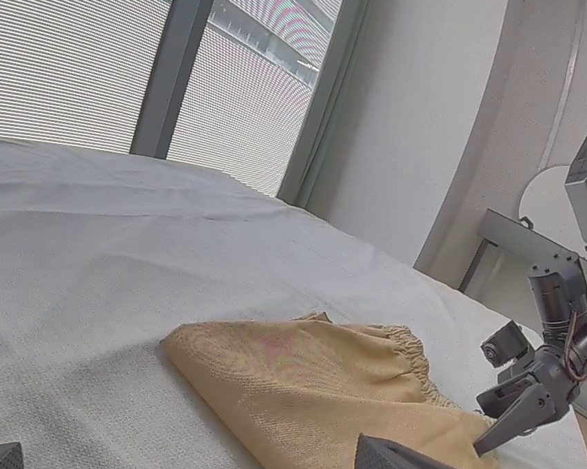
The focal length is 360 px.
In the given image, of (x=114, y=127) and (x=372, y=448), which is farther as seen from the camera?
(x=114, y=127)

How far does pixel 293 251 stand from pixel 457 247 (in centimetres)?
215.4

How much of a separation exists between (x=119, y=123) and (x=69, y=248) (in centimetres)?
115.3

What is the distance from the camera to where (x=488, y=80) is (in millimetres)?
1878

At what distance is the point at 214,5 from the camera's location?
135.4 cm

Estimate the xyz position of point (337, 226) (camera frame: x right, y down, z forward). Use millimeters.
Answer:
(261, -50, 2191)

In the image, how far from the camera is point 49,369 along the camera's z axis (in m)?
0.177

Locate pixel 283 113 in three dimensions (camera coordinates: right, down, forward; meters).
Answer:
(-0.036, -0.662, 1.954)

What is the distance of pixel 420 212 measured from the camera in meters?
2.015

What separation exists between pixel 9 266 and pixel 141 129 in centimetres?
126.1

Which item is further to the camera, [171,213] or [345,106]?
[345,106]

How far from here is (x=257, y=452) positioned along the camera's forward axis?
0.627 ft

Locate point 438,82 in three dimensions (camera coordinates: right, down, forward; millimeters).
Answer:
(830, -830, 1946)

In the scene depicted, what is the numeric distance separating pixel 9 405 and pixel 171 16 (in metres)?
1.548

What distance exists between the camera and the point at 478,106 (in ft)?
6.178

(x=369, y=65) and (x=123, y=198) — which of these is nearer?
(x=123, y=198)

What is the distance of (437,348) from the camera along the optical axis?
519 millimetres

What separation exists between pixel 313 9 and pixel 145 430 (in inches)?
83.85

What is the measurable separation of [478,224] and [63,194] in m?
2.571

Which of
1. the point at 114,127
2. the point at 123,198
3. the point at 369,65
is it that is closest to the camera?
the point at 123,198

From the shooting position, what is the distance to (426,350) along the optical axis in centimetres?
49.1

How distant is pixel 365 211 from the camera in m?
2.126

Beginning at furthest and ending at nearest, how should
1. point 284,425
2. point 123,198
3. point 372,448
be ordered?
point 123,198
point 284,425
point 372,448
